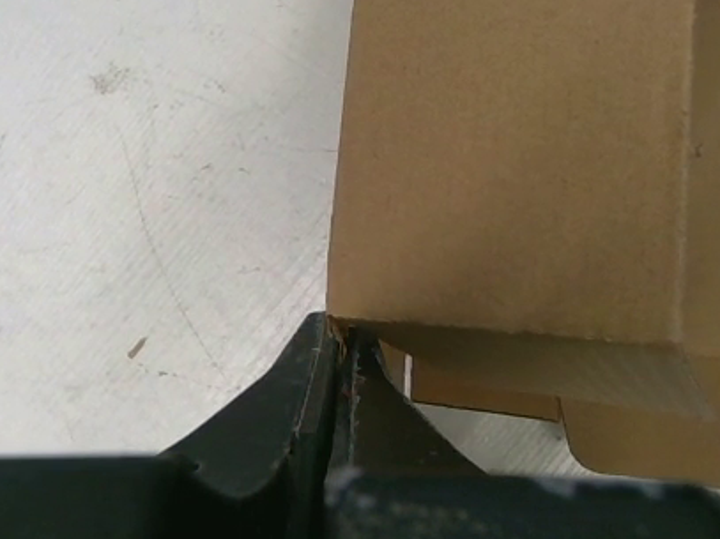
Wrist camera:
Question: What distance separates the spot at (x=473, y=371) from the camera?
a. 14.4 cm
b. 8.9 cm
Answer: a

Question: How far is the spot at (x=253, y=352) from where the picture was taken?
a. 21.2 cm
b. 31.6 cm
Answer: b

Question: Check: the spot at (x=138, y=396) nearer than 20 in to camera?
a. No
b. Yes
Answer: b

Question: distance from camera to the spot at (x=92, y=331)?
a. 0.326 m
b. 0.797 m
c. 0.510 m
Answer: a

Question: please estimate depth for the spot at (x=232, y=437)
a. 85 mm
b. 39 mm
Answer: a

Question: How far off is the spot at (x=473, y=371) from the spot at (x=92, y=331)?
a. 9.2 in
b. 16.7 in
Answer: a

